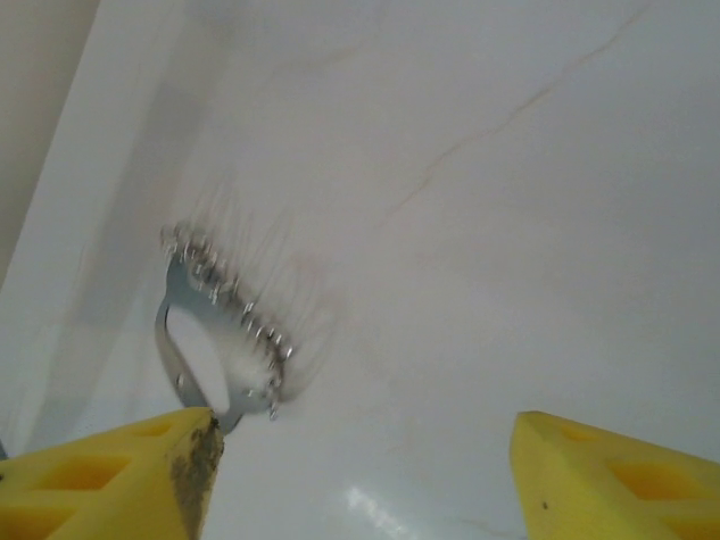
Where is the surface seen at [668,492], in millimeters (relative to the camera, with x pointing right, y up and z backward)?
(47, -34, -68)

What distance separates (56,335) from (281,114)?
0.328m

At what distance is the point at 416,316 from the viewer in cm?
20.8

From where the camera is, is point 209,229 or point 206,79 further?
point 206,79

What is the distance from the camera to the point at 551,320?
6.83 inches

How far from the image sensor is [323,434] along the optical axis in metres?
0.225

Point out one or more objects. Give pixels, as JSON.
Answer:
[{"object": "keyring", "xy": [181, 340]}]

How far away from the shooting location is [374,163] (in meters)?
0.242

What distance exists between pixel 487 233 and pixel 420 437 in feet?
0.308

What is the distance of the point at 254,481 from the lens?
0.246 m

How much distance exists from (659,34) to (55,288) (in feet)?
1.740

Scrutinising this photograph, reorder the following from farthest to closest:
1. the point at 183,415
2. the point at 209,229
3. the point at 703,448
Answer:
1. the point at 209,229
2. the point at 703,448
3. the point at 183,415

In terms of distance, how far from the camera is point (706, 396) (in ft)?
0.462

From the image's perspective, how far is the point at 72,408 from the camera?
38.5 cm

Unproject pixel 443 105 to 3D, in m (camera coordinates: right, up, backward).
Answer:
(0.042, 0.083, -0.224)

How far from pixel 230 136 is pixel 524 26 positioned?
21.1 centimetres

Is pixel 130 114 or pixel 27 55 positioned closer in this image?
pixel 130 114

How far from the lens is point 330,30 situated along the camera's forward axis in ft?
0.943
